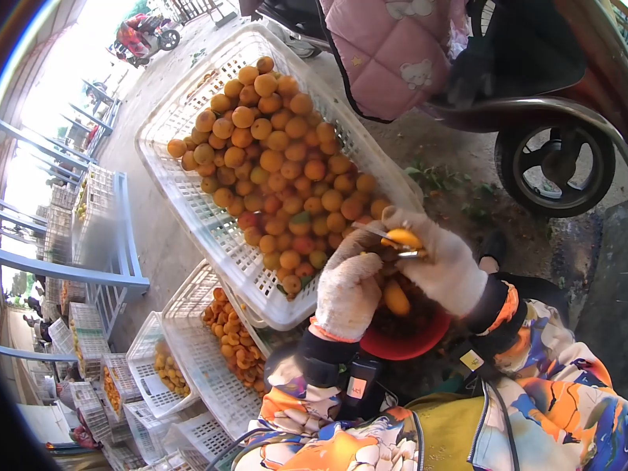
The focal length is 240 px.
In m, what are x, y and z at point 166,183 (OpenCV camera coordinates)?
(-0.304, -0.102, 0.416)

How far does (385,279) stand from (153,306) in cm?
141.5

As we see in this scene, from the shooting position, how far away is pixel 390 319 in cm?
66.3

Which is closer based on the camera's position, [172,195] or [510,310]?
[510,310]

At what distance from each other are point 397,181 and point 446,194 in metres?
0.475

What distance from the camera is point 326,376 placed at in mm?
253

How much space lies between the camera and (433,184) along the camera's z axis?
751 millimetres

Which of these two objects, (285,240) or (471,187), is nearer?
(285,240)

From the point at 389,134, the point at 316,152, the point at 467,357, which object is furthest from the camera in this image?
the point at 389,134

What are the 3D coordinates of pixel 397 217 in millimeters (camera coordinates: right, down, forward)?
(92, -20, 253)

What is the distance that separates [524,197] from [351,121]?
687 millimetres

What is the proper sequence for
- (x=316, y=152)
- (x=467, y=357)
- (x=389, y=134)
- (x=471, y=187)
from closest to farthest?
(x=467, y=357), (x=316, y=152), (x=471, y=187), (x=389, y=134)

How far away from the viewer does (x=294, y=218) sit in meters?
0.560

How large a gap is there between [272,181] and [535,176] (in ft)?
3.123

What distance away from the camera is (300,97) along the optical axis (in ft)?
1.427

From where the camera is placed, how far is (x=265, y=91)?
436 mm

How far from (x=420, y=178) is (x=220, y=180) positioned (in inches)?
25.54

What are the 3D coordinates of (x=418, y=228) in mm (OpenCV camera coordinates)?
(109, -7, 235)

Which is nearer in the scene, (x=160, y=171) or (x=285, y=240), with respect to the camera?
(x=160, y=171)

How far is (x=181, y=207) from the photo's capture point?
428 mm

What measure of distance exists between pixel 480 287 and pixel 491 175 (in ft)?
2.244

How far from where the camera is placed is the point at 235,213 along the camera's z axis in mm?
599

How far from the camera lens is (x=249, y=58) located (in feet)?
1.426
